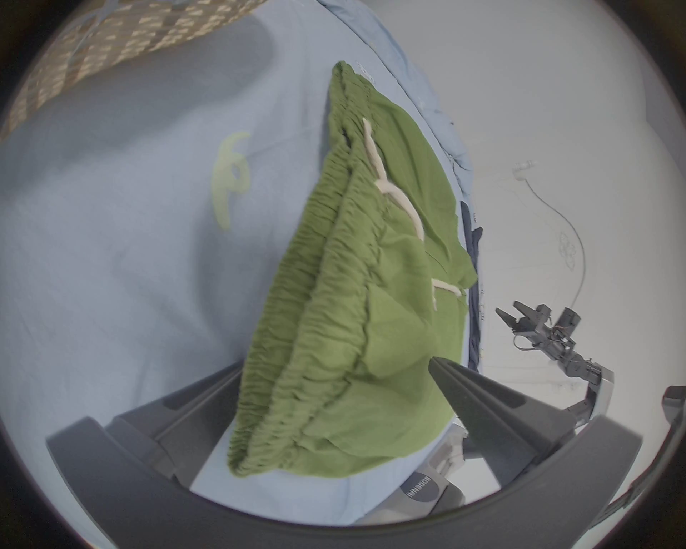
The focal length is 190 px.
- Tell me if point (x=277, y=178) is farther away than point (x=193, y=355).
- Yes.
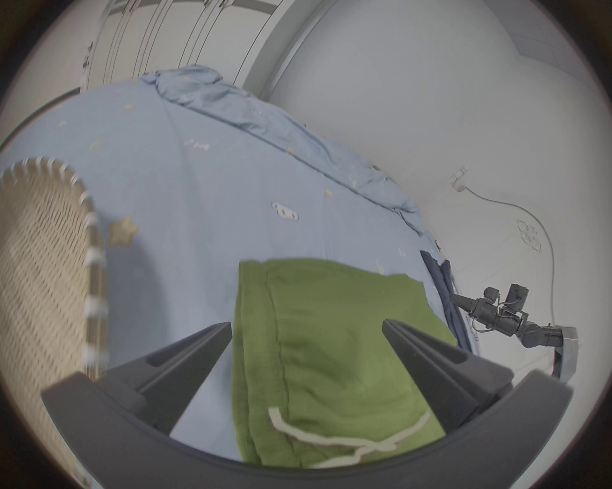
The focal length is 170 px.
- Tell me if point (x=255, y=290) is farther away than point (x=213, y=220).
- No.
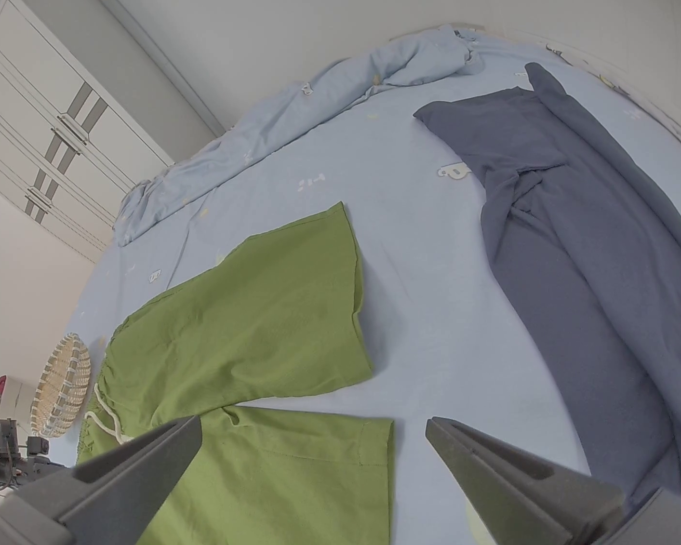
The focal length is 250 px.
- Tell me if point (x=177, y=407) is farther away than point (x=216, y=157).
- No.
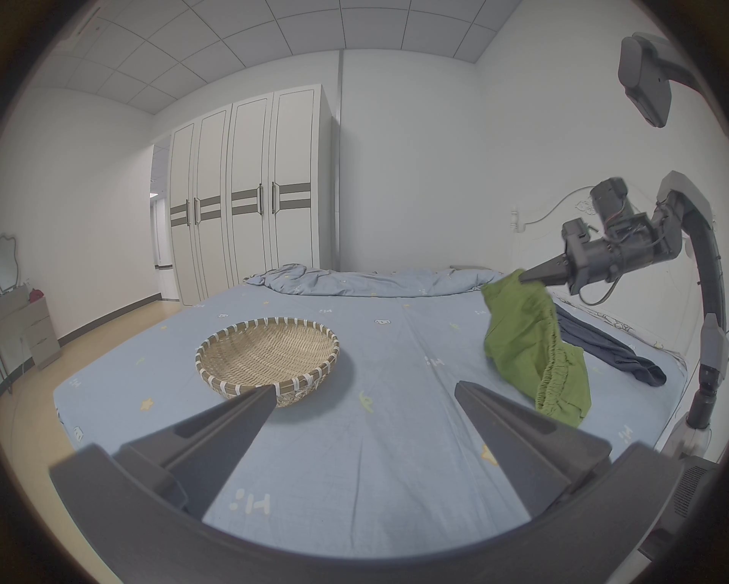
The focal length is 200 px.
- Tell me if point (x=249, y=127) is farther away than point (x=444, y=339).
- Yes.
